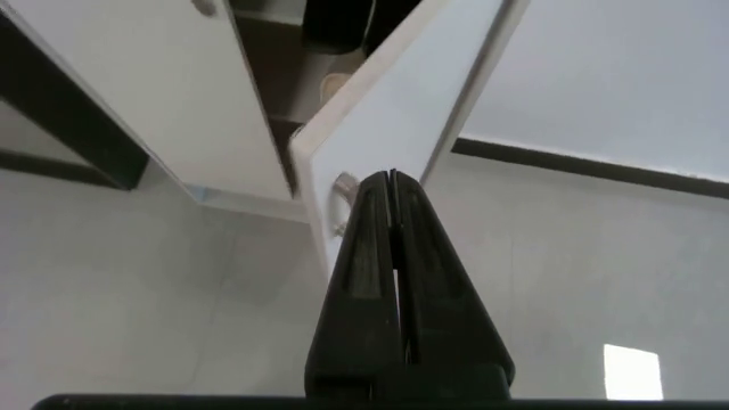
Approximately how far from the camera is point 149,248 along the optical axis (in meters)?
0.940

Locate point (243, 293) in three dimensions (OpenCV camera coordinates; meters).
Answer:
(-0.287, 0.217, 0.903)

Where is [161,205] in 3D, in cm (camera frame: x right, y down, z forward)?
(-52.7, 0.5, 97.7)

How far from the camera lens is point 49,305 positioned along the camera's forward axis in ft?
2.924

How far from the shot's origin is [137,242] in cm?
94.6

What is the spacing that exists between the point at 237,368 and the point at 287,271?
243 millimetres

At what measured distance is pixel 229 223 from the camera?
957 millimetres

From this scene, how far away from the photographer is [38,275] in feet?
3.007

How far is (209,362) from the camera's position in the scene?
2.801ft

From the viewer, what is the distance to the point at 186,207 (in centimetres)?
97.3

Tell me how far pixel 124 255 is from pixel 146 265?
0.065 m

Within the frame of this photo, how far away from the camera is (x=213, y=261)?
92.9 cm

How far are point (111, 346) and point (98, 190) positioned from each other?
405 millimetres

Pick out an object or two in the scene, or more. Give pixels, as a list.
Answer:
- handle [345, 185]

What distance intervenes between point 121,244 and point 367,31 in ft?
2.773
